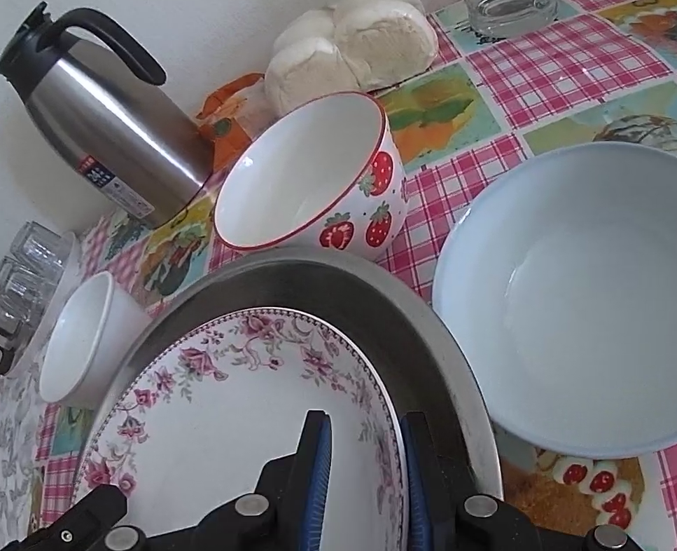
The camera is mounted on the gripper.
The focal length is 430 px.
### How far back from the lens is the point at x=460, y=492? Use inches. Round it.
3 inches

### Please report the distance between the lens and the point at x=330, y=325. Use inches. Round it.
6 inches

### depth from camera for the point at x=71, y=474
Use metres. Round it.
0.31 metres

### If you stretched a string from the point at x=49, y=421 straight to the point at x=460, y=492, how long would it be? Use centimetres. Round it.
49 centimetres

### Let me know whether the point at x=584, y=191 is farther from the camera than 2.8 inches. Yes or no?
yes

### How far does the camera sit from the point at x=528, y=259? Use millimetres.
156 millimetres

